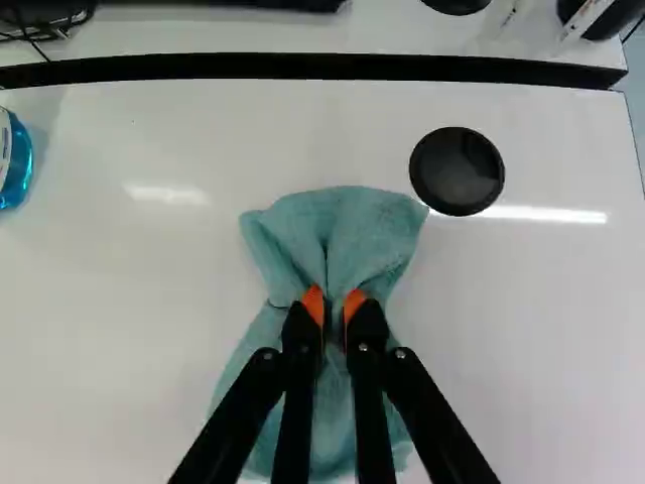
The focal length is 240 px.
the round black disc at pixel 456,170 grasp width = 0.091 meters
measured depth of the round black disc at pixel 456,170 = 0.229 meters
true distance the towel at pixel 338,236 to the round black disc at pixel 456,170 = 0.141 meters
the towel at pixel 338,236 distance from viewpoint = 0.178 meters
